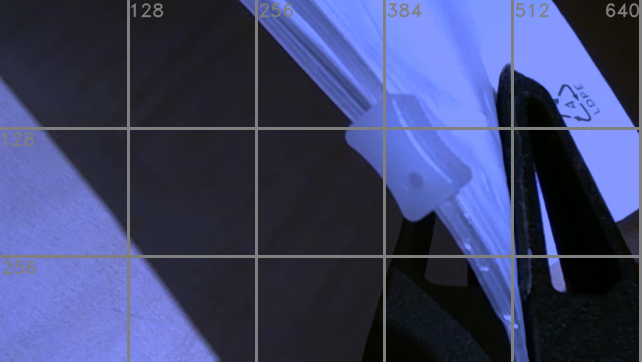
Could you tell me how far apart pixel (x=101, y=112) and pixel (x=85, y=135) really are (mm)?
8 mm

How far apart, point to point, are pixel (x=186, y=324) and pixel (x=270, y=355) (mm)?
24 mm

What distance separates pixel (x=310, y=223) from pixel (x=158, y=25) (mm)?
81 mm

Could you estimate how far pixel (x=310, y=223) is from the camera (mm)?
209 mm

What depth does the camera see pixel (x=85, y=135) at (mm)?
200 mm

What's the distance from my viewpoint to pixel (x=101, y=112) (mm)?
204 mm

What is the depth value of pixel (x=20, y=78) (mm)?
201 mm

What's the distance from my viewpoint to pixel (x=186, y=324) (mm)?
189 mm

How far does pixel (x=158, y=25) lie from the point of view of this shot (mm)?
219 mm

